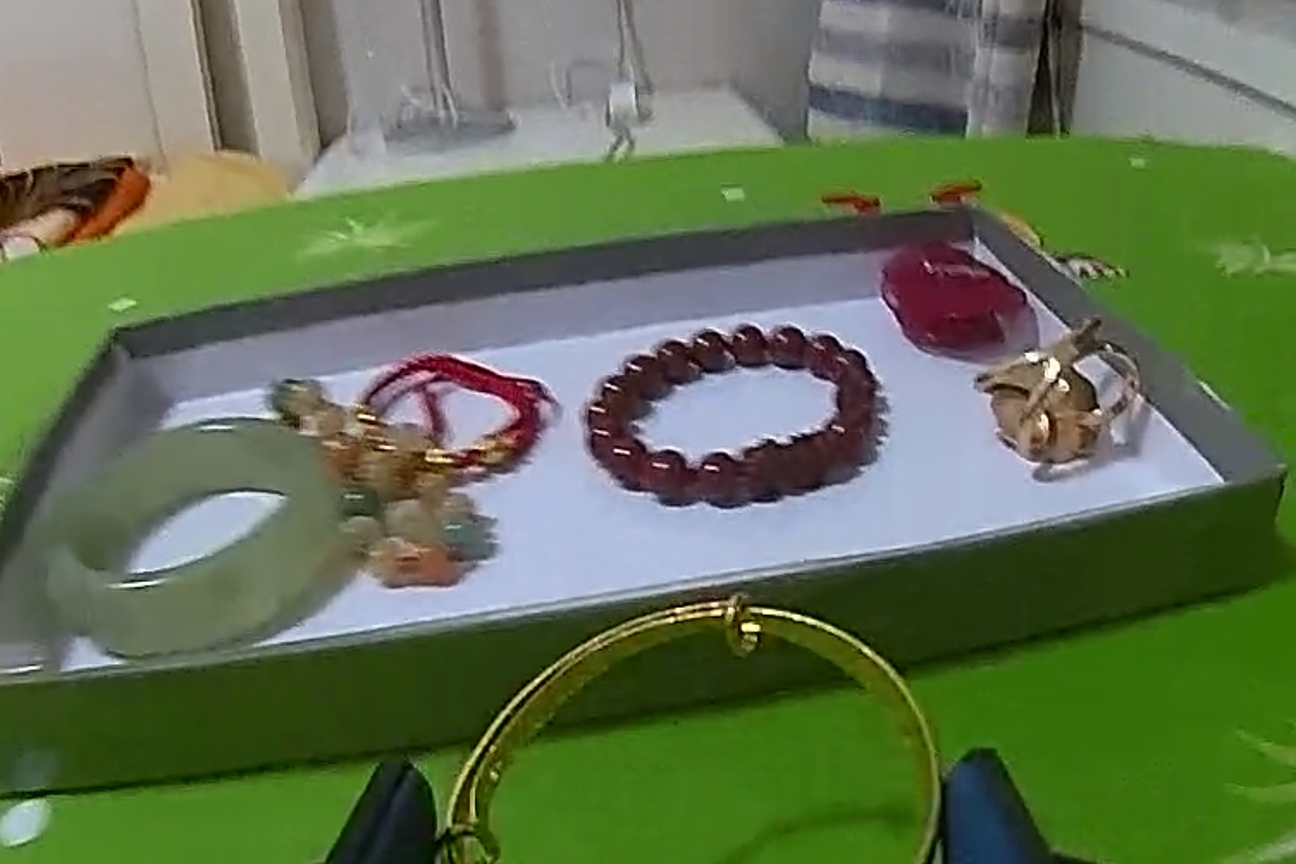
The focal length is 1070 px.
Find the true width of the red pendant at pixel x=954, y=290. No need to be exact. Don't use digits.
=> five centimetres
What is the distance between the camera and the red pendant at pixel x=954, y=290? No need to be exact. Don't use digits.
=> thirty centimetres
